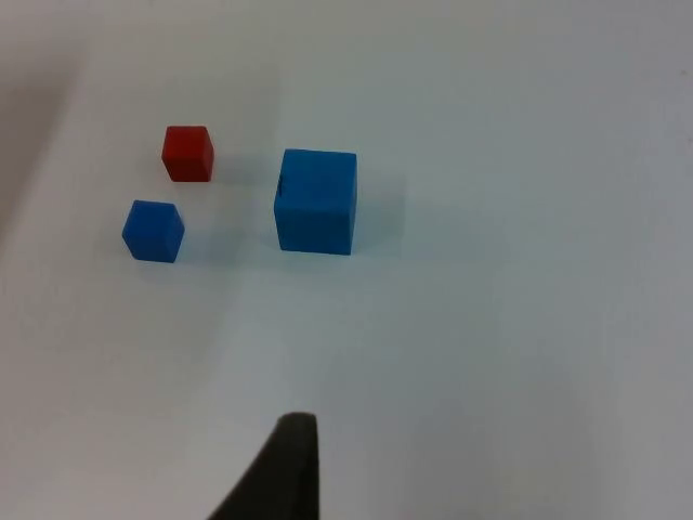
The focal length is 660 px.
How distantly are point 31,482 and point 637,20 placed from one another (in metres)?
0.617

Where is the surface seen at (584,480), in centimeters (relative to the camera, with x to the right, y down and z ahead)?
(12.6, 10.6, 35.0)

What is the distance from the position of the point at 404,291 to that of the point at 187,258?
149mm

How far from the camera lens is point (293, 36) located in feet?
1.969

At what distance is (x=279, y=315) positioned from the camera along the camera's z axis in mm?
420

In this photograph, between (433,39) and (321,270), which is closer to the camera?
(321,270)

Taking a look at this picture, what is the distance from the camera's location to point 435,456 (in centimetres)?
36.0

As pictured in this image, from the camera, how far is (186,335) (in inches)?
16.20

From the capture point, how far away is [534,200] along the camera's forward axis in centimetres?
48.0

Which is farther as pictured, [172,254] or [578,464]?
[172,254]

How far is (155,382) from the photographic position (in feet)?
1.282

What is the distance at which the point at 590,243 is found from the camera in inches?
17.92

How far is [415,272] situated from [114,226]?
0.700 feet

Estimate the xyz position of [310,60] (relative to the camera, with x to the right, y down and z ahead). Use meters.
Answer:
(-0.030, -0.191, 0.580)

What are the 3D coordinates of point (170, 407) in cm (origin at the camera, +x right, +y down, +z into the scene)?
(-10.0, 7.4, 38.0)

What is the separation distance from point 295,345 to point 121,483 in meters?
0.123

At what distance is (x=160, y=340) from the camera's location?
40.9cm

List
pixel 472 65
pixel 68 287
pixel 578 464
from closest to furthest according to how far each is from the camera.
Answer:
pixel 578 464, pixel 68 287, pixel 472 65

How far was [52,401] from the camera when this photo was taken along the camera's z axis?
38.3cm

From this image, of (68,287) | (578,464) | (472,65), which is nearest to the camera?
(578,464)

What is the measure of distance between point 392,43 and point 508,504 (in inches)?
16.32

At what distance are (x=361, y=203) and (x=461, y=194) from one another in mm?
75

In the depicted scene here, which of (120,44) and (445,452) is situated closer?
(445,452)
